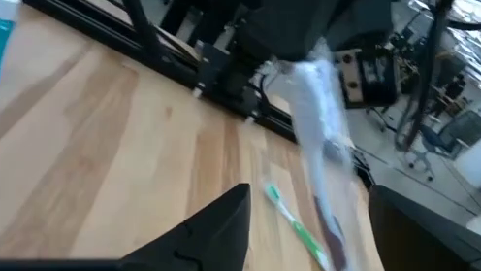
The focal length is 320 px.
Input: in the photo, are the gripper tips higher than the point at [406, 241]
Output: Yes.
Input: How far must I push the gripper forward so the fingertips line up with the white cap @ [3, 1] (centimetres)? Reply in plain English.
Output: The approach-axis offset between the TCP and the white cap @ [3, 1] is 20.9 centimetres.
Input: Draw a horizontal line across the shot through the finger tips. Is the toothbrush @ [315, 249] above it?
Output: No.
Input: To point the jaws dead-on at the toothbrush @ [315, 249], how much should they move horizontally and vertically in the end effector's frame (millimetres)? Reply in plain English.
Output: To line the gripper up with the toothbrush @ [315, 249] in its own frame, it should move 37 millimetres right and 227 millimetres down.
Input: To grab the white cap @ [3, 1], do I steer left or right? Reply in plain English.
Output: The lateral correction needed for the white cap @ [3, 1] is to the left.
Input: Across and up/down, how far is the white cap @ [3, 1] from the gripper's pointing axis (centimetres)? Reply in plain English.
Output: Aligning the claw with the white cap @ [3, 1] in the tool frame takes 25.7 centimetres left and 7.5 centimetres up.
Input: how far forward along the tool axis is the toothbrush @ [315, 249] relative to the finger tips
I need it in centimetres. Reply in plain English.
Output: The along-axis distance from the fingertips to the toothbrush @ [315, 249] works out to 25.2 centimetres.
